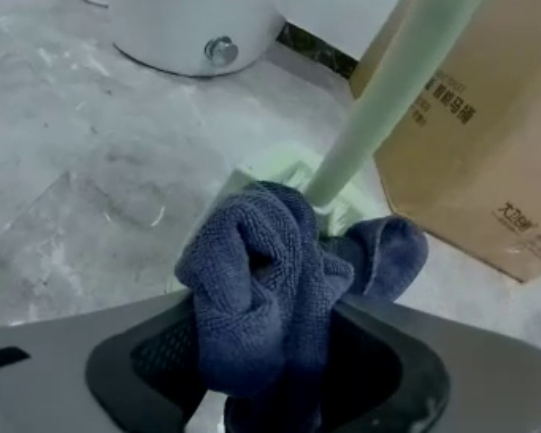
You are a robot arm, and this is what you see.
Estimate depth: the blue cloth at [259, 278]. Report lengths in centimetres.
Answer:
Approx. 9.2 cm.
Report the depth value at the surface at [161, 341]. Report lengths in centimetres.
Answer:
Approx. 7.1 cm.
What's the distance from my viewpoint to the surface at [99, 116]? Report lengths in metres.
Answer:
Approx. 0.240 m.
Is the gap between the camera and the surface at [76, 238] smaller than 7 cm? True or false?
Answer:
False.
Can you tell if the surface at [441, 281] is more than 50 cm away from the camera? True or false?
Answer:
False.
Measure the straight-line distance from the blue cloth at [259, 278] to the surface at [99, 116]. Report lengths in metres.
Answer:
Approx. 0.290 m.
